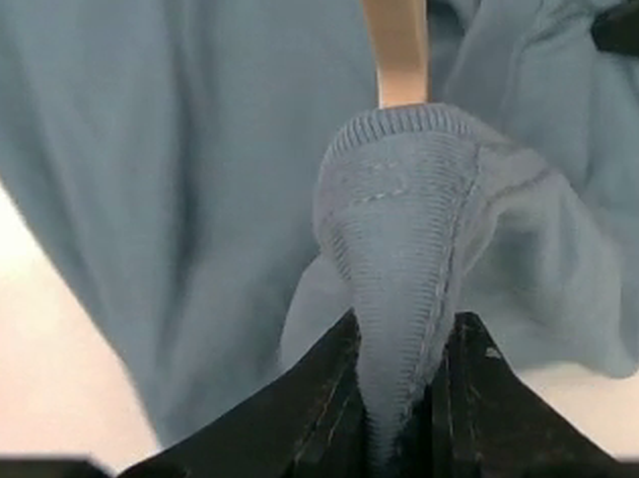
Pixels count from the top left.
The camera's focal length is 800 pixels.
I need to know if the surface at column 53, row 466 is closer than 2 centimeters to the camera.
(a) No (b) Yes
(a)
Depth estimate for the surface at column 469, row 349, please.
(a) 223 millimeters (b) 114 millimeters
(b)
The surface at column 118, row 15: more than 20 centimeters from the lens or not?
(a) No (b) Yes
(b)
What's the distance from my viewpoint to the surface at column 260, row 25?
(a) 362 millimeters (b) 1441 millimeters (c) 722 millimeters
(a)
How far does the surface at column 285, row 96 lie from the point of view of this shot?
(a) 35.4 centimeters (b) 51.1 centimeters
(a)
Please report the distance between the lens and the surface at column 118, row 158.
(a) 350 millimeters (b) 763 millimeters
(a)
